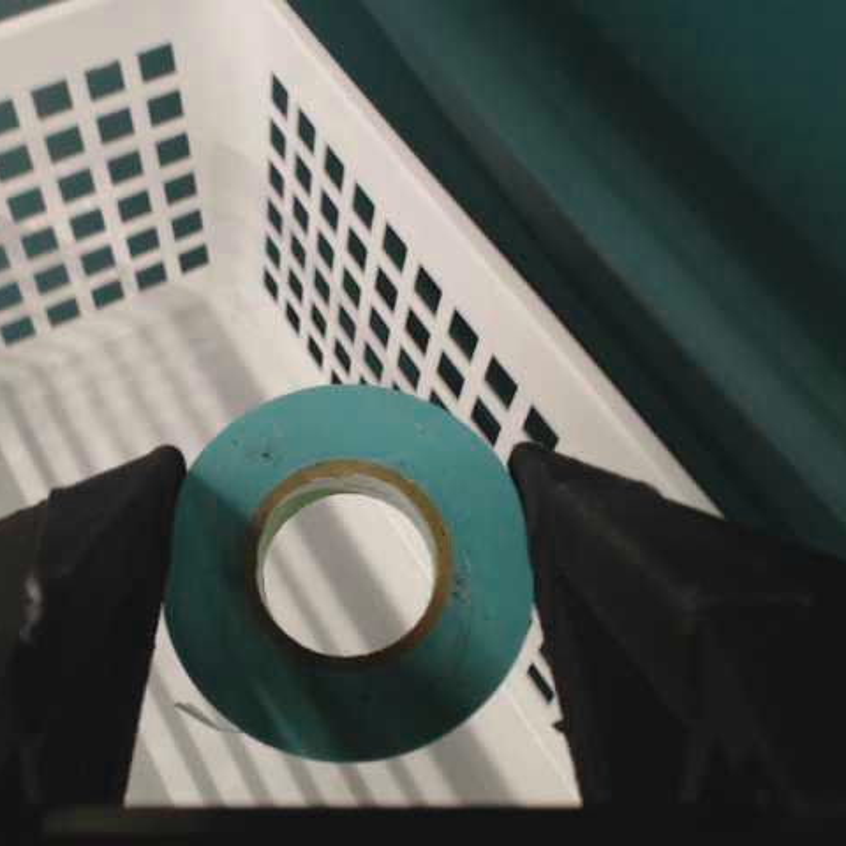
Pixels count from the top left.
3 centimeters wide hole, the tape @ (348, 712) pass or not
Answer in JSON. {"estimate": false}
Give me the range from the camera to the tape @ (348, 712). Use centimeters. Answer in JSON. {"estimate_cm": 13.8}
